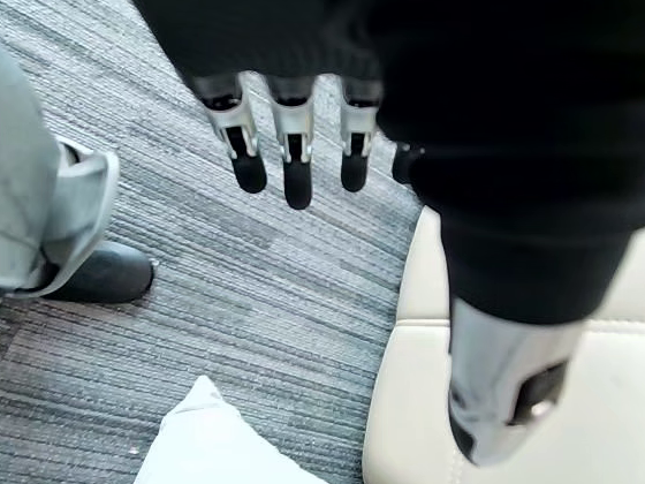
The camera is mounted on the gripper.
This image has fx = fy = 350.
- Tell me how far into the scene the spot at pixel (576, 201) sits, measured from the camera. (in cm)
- 5.3 centimetres
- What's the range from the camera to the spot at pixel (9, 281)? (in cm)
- 18.8 centimetres
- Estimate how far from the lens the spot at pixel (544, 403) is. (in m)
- 0.077 metres
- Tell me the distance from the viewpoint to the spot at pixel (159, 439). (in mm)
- 371 millimetres
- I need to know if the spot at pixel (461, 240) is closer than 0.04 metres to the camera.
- No
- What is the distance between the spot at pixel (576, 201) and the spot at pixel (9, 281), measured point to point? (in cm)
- 24.4 centimetres
